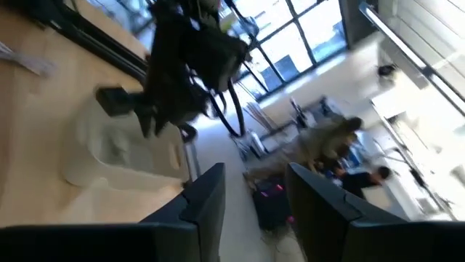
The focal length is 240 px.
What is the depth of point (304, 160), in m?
2.665
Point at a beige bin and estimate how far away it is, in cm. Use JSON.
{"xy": [109, 153], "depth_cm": 42.2}
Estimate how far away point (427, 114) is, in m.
3.596
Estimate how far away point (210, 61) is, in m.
0.301
